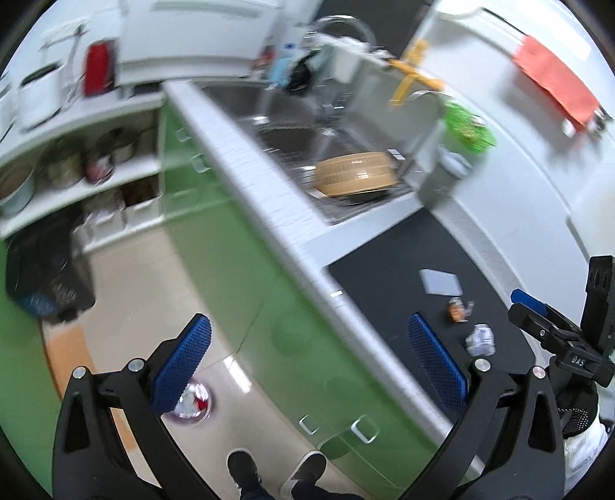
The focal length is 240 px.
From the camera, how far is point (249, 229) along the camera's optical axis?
1.321ft

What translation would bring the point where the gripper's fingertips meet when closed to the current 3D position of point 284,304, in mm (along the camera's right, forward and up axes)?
(-40, 281, -63)

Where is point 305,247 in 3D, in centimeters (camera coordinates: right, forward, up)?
(-0.2, 34.0, 0.2)

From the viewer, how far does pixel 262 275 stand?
438mm

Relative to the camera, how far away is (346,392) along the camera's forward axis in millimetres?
375

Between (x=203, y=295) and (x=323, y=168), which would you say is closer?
(x=323, y=168)

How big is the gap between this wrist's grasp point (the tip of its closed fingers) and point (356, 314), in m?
0.191

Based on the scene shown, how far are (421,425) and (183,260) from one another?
113.1 centimetres

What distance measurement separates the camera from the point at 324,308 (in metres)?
0.316

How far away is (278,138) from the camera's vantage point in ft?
1.976

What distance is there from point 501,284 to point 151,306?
1.384 metres

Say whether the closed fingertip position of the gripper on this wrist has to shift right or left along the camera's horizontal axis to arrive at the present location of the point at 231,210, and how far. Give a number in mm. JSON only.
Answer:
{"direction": "left", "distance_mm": 143}

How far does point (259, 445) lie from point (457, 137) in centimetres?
127.4

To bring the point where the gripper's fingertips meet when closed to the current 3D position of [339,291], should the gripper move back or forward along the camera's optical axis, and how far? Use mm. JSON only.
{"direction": "forward", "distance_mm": 184}

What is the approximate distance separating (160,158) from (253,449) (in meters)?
1.294

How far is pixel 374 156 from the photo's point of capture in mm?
451

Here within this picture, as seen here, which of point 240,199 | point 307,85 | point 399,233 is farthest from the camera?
point 307,85

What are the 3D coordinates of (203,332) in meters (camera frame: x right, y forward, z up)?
(-0.050, 0.101, -0.040)

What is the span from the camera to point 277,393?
72.7cm

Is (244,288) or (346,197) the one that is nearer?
(346,197)

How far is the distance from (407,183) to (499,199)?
29.4cm

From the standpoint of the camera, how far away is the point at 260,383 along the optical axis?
2.850ft

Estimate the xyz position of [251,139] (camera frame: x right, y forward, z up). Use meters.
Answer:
(-0.123, 0.477, 0.246)

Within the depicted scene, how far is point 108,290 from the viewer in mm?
840

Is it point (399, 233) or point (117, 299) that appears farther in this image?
point (117, 299)

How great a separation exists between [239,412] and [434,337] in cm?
101.0

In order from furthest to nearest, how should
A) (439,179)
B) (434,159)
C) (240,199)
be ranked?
(434,159)
(439,179)
(240,199)
